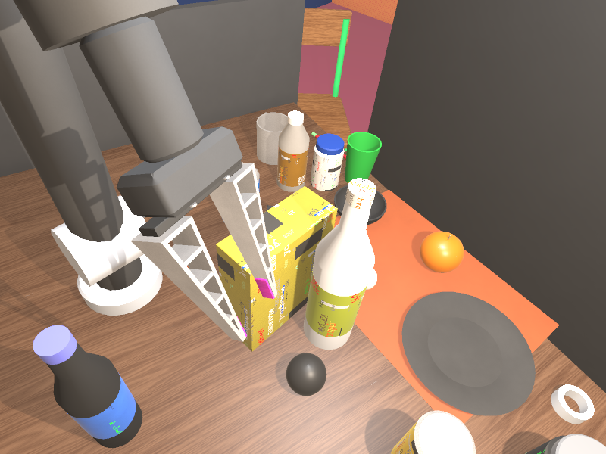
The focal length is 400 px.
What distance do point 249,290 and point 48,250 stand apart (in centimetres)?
44.0

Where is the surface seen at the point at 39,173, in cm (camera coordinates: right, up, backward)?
(-30.4, 6.2, -46.6)

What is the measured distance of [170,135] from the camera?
222 millimetres

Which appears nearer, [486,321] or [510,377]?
[510,377]

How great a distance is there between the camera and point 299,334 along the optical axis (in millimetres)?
634

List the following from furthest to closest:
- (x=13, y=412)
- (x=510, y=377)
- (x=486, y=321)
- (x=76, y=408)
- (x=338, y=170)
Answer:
(x=338, y=170)
(x=486, y=321)
(x=510, y=377)
(x=13, y=412)
(x=76, y=408)

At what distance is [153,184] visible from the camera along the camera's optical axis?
0.701 feet

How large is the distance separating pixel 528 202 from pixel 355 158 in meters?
0.466

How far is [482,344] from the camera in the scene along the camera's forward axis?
0.643 metres

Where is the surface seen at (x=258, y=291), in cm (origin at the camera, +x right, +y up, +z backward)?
(-5.6, -8.1, -50.6)

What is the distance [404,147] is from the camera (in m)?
1.270

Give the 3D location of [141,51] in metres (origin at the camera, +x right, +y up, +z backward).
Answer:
(-0.081, 0.088, -0.203)

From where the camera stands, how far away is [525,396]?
1.905 ft

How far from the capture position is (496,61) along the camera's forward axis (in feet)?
3.001

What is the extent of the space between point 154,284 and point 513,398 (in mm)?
565

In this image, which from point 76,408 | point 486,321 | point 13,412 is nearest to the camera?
point 76,408

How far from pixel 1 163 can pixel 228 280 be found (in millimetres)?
610

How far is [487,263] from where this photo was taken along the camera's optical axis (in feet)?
3.756

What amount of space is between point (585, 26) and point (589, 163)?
10.29 inches

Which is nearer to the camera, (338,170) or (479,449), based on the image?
(479,449)

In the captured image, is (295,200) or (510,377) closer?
(295,200)

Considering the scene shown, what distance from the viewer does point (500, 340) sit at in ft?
2.122

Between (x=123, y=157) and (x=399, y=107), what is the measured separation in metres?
0.797
